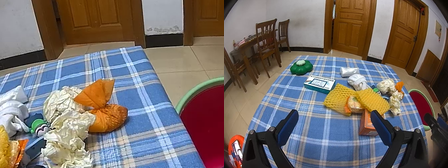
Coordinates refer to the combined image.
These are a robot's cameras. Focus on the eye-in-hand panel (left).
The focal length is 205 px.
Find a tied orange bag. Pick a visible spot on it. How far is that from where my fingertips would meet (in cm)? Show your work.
Where the fingertips would meet: at (135, 165), depth ≈ 12.9 cm
Tied orange bag: at (104, 110), depth ≈ 26.3 cm
Ahead = object depth - fingertip depth = 26.3 - 12.9 = 13.4 cm
Right of the fingertips ≈ -3.8 cm
Down from the fingertips ≈ -3.4 cm
Straight-line distance = sqrt(ahead^2 + right^2 + down^2) = sqrt(13.4^2 + (-3.8)^2 + (-3.4)^2) = 14.3 cm
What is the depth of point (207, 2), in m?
1.75
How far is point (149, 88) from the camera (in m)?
0.33
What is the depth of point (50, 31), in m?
1.79
